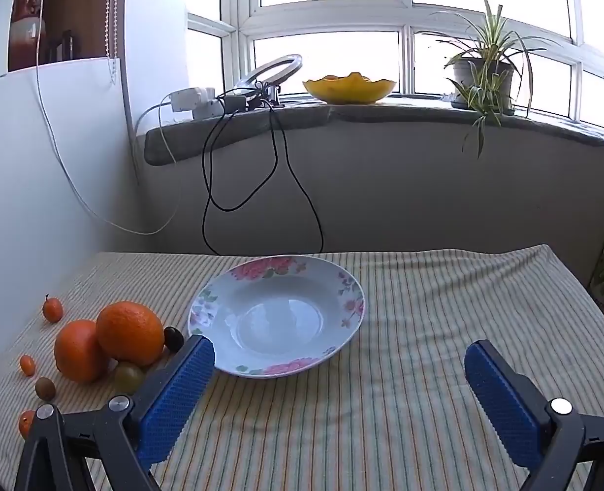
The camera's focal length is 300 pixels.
Do you think the spot at pixel (93, 131) or the spot at pixel (270, 270) is closer to the camera?
a) the spot at pixel (93, 131)
b) the spot at pixel (270, 270)
b

which one is more distant the spot at pixel (334, 359) or the spot at pixel (230, 60)
a) the spot at pixel (334, 359)
b) the spot at pixel (230, 60)
b

Along the camera's viewing axis, how much farther is the spot at pixel (206, 54) than the spot at pixel (308, 358)?
a) 60.6 inches
b) 14.0 inches
c) 29.1 inches
c

